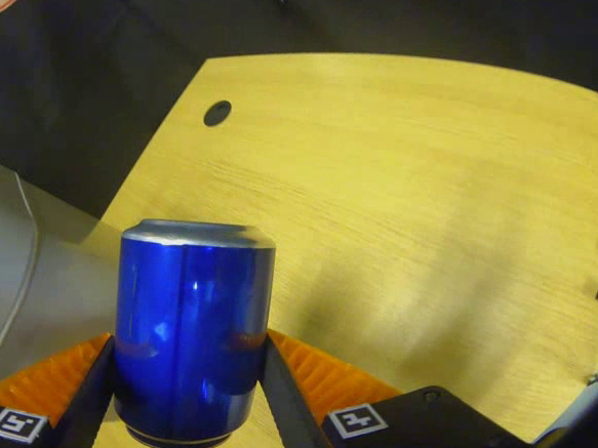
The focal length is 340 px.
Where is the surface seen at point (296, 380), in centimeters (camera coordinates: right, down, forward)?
(0.4, 6.0, 10.6)

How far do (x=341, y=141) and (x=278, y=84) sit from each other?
16.3 cm

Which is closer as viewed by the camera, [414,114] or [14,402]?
[14,402]

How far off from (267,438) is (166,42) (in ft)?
2.113

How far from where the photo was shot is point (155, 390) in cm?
9.8

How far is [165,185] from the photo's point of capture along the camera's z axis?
1.506 feet

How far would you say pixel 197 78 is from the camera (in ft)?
1.809

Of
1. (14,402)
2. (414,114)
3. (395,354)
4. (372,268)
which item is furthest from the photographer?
(414,114)

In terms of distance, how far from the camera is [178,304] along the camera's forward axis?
0.332 feet

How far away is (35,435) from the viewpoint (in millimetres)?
46

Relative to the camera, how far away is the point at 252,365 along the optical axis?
120 mm

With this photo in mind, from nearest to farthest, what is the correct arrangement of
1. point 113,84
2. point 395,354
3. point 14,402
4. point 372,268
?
point 14,402
point 395,354
point 372,268
point 113,84

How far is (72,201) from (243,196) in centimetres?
28.2

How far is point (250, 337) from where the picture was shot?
4.58 inches

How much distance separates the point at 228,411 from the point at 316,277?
0.714 feet

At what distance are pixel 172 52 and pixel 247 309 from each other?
55.7cm

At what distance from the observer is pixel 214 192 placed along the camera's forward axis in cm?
42.0

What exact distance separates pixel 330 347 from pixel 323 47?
523 millimetres

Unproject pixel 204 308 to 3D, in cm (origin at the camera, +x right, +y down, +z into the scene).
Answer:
(-2.9, 3.1, 10.4)

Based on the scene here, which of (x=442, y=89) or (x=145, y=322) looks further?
(x=442, y=89)

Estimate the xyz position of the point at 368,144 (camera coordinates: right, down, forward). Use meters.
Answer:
(0.083, -0.099, 0.369)

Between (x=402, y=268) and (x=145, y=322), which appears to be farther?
(x=402, y=268)

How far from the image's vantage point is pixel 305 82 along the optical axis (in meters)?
0.443
